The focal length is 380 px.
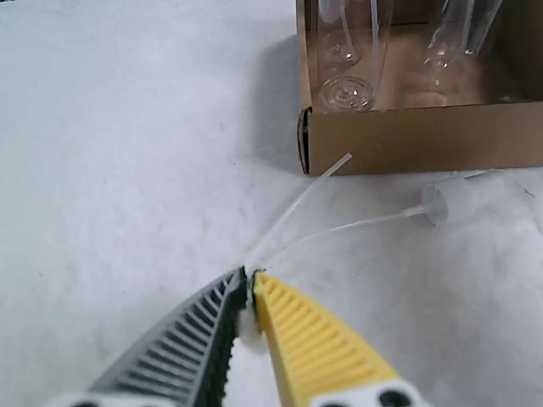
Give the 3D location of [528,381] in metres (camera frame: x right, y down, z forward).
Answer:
(0.122, 0.084, 0.176)

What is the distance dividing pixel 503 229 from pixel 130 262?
21.2cm

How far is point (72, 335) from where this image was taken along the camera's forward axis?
8.15 inches

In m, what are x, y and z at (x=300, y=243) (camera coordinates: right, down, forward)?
(0.021, 0.025, 0.216)

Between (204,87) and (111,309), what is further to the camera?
(204,87)

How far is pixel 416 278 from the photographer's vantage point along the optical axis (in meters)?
0.201

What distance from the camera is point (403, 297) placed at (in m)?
0.197

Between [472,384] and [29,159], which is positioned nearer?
[472,384]

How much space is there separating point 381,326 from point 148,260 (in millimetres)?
133

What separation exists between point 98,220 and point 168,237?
4.7 cm

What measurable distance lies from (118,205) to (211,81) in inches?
4.82

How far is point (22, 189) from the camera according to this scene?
0.257 meters

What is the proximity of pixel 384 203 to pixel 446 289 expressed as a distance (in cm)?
5.7

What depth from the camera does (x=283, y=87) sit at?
0.296 meters

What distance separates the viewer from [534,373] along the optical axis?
0.177m

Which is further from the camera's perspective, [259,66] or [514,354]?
[259,66]

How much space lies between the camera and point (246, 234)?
0.760 ft

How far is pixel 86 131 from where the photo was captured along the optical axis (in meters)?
0.281

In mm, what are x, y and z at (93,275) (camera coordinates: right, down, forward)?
(-97, 44, 223)

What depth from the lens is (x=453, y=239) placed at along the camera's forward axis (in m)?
0.211

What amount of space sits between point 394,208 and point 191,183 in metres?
0.128
